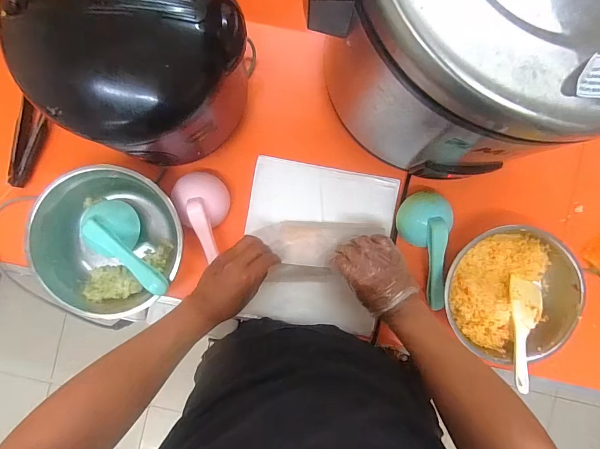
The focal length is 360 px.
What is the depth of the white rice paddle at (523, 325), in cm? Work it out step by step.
Opposite edges: (518, 276), (525, 394)
True size: about 19.6 cm
Size in the image = sqrt((525 - 518)^2 + (394 - 276)^2) = 118 px
Distance from the camera = focal length * true size / size in the image = 360 * 19.6 / 118 = 59.8 cm
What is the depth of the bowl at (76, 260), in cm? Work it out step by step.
Opposite edges: (25, 242), (183, 242)
True size: about 25.9 cm
Size in the image = 183 - 25 = 158 px
Distance from the camera = focal length * true size / size in the image = 360 * 25.9 / 158 = 59.0 cm
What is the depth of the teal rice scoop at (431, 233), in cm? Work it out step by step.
Opposite edges: (443, 196), (431, 308)
True size: about 18.9 cm
Size in the image = sqrt((443 - 431)^2 + (308 - 196)^2) = 113 px
Distance from the camera = focal length * true size / size in the image = 360 * 18.9 / 113 = 60.2 cm
